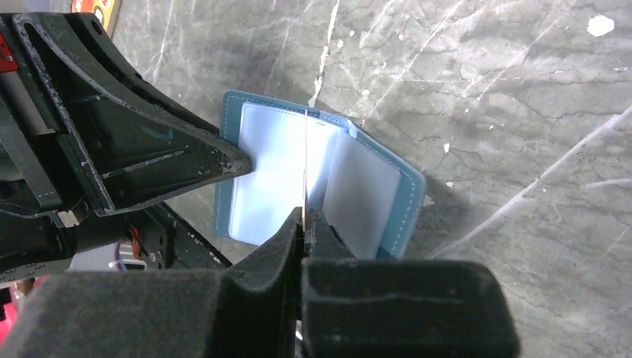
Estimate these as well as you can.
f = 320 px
In this picture, how far from the camera is the spot at (462, 114)? Roughly is fine. Use a full sentence.
The spot at (462, 114) lies at roughly 147 mm from the camera.
Measure the straight-line distance from the spot at (608, 318) to the spot at (14, 164). Roughly is fine. Use a full sentence.
The Euclidean distance from the spot at (608, 318) to the spot at (14, 164) measures 263 mm.
Which object lies further away from the lens, the spot at (180, 295) or the card @ (306, 160)? Use a full sentence.
Given the spot at (180, 295) and the card @ (306, 160), the farther one from the lens is the card @ (306, 160).
Distance of the spot at (608, 318) from the lens? Roughly is fine. Use a full sentence.
The depth of the spot at (608, 318) is 126 mm.
i need the depth for the spot at (14, 164)
Roughly is fine. Use a full sentence.
The depth at the spot at (14, 164) is 147 mm.
Which of the two, the spot at (581, 66) or the spot at (141, 30), is further from the camera? Use a full sentence.
Between the spot at (581, 66) and the spot at (141, 30), the more distant from the lens is the spot at (141, 30).
